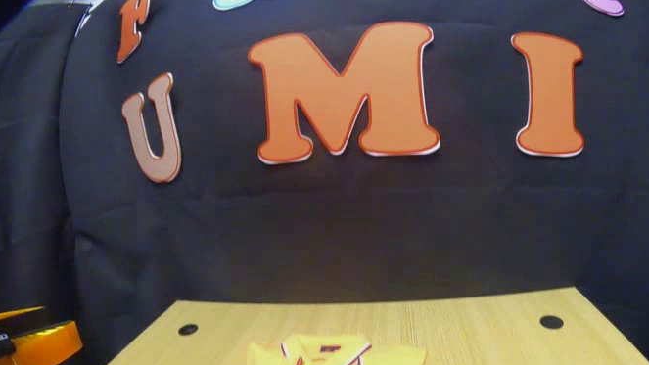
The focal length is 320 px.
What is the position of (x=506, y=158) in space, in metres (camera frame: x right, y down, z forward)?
(0.343, -0.070, 0.533)

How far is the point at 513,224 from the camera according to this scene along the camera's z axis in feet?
1.84

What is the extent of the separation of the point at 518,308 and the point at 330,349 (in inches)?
16.49

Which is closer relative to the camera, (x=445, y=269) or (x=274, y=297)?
(x=445, y=269)

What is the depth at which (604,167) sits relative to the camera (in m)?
0.48

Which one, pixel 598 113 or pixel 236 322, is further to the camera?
pixel 236 322

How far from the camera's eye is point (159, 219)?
722 millimetres

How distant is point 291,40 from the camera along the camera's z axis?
55.8cm

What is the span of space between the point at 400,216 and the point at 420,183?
0.09m

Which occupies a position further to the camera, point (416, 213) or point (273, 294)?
point (273, 294)

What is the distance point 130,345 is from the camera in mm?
545

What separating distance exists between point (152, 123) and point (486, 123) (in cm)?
70.4

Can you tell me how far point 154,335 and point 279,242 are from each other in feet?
1.37

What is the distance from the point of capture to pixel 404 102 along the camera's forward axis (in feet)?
1.80

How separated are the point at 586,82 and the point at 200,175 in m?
0.86

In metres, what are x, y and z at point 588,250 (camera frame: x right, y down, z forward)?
(0.616, 0.146, 0.528)

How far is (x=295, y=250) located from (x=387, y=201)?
23.9cm

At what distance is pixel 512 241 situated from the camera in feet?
1.88

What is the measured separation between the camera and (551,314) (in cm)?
47.3

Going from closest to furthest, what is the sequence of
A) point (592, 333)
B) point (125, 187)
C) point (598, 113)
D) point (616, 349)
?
point (616, 349)
point (592, 333)
point (598, 113)
point (125, 187)

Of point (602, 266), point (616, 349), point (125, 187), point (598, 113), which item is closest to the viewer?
point (616, 349)

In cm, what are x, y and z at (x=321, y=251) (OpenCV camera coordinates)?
(-0.8, 17.0, 66.7)

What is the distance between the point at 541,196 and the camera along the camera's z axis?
53.3 centimetres
